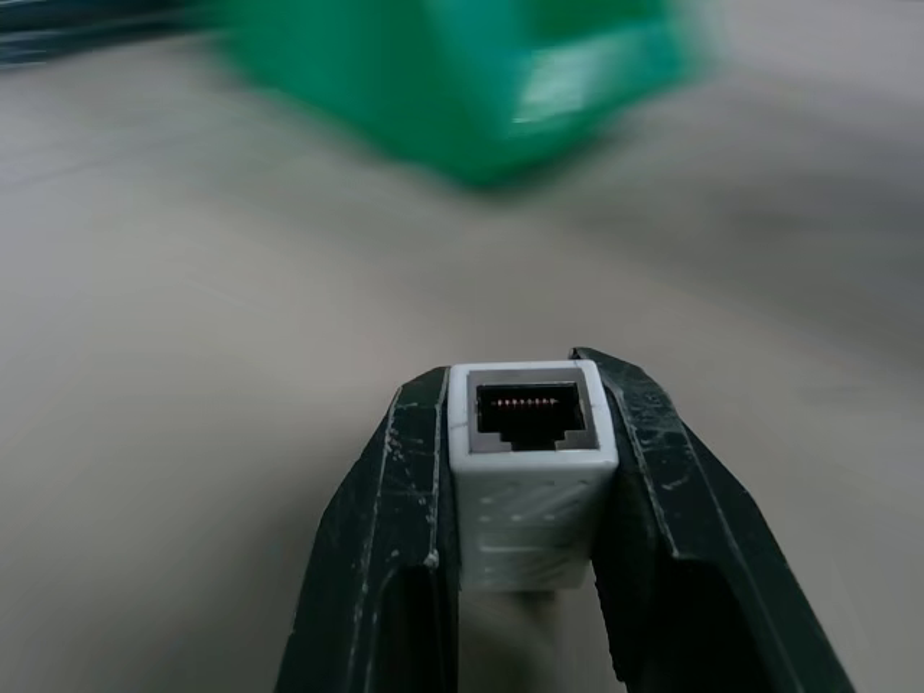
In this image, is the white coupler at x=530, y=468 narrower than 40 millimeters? yes
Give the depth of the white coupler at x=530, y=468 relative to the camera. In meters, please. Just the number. 0.067
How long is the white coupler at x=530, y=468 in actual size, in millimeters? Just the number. 33
